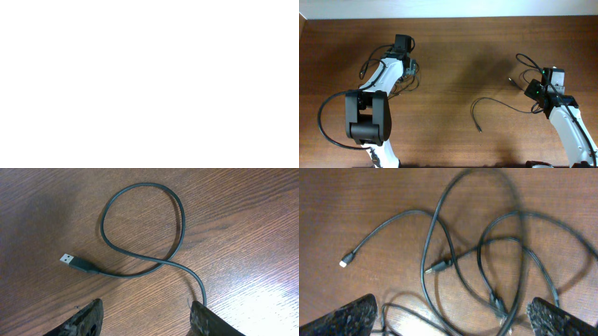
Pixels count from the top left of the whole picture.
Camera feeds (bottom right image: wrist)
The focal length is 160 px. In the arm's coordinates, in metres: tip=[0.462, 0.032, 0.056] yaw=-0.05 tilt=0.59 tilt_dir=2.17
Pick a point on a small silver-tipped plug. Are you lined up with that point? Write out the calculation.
Small silver-tipped plug: pixel (345, 262)
Where the gripper would land: (480, 283)
Gap right in the picture ≈ -0.185 m
Gap up in the picture ≈ 0.012 m
Picture right, in the arm's axes = (cos(yaw), sin(yaw)) = (cos(-0.05), sin(-0.05)) = (0.999, -0.050)
Picture up, in the arm's axes = (-sin(yaw), cos(yaw)) = (0.050, 0.999)
Move = gap right * picture right + gap up * picture up = -0.185 * (0.999, -0.050) + 0.012 * (0.050, 0.999) = (-0.184, 0.021) m
Target = tip + move = (0.462, 0.032) + (-0.184, 0.021) = (0.278, 0.053) m
Length of the move = sqrt((-0.184)^2 + 0.021^2) = 0.185 m
Lined up (within 0.02 m)? 0.185 >= 0.02, so no
